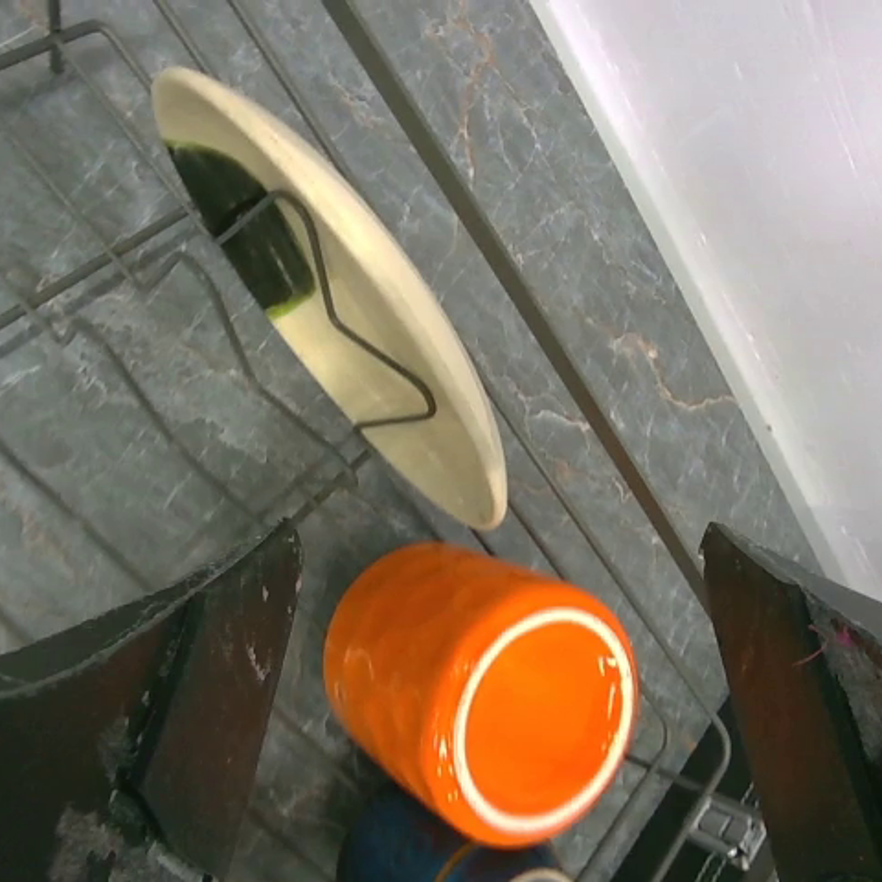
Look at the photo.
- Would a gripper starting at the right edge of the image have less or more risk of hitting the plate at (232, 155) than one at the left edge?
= less
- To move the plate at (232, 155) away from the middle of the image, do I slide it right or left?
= left
